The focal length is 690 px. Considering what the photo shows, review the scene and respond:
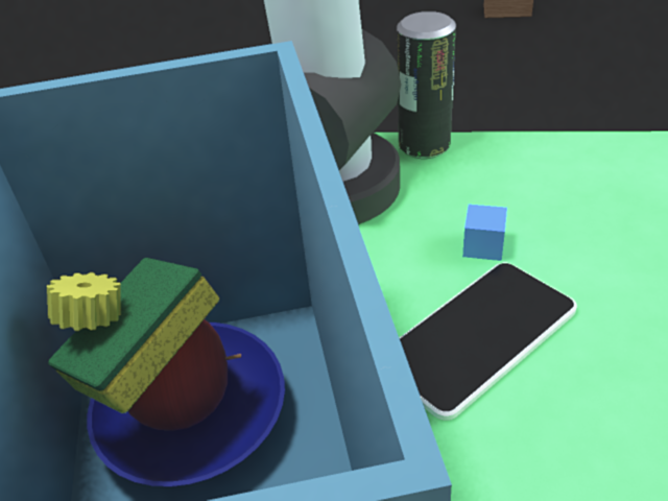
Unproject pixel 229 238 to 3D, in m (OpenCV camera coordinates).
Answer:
(-0.075, -0.009, 0.488)

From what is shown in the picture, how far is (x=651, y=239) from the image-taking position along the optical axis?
0.585 m

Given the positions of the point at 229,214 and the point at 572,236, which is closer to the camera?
the point at 229,214

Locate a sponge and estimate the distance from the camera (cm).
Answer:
(137, 334), 37.7 cm

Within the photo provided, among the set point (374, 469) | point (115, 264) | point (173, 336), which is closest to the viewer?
point (374, 469)

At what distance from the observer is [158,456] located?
0.448 meters

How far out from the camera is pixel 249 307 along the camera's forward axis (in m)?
0.536

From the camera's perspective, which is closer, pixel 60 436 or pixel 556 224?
pixel 60 436

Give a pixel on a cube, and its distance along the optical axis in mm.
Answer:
(484,232), 562 mm

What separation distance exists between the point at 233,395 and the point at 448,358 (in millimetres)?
155

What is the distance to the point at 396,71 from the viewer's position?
613 mm

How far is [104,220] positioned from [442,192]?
0.326 meters

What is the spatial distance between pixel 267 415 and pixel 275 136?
0.601 feet

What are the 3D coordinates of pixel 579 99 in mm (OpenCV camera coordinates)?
(786, -483, 2227)

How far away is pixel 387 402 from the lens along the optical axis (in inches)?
8.34

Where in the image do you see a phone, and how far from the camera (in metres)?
(481, 336), 0.507 metres

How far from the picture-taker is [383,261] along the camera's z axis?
0.588 meters

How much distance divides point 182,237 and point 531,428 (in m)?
0.269

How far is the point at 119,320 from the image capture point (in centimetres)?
39.5

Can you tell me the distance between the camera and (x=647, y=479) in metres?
0.424

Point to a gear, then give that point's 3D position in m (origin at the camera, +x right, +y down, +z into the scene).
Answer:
[84, 301], at (-0.137, 0.028, 0.373)
